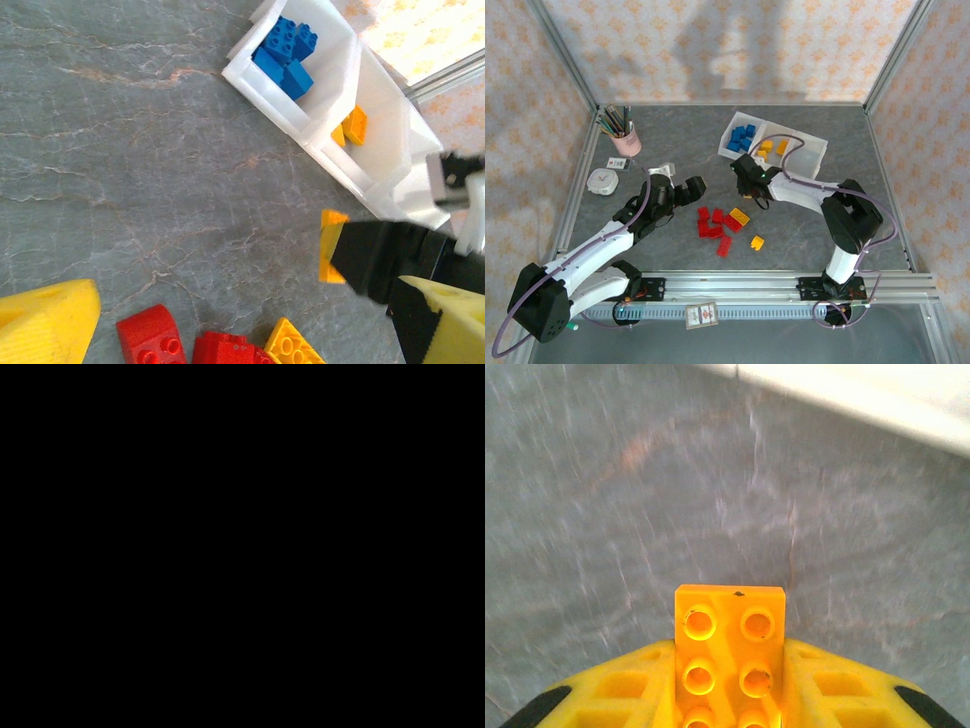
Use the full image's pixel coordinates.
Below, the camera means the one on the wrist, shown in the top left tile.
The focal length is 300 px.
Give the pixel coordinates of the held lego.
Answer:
(331, 219)

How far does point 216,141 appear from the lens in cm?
29.3

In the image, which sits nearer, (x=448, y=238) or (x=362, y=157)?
(x=448, y=238)

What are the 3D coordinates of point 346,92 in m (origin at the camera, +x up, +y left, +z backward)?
(0.098, -0.117, -0.321)

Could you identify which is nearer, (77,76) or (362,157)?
(77,76)

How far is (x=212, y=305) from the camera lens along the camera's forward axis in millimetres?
239

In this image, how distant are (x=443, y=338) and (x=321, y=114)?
280 mm

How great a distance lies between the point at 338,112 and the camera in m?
0.319

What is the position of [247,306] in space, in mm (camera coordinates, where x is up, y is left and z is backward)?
(-108, -8, -259)

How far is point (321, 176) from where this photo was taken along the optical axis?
1.261 ft

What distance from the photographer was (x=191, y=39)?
0.313 metres

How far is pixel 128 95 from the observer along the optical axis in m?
0.248

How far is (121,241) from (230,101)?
184mm

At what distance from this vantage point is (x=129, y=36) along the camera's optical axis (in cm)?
26.5

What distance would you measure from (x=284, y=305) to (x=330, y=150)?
0.175m

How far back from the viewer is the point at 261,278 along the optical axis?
0.278 m

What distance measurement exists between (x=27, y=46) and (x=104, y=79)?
0.053 m

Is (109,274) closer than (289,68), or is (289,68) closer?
(109,274)
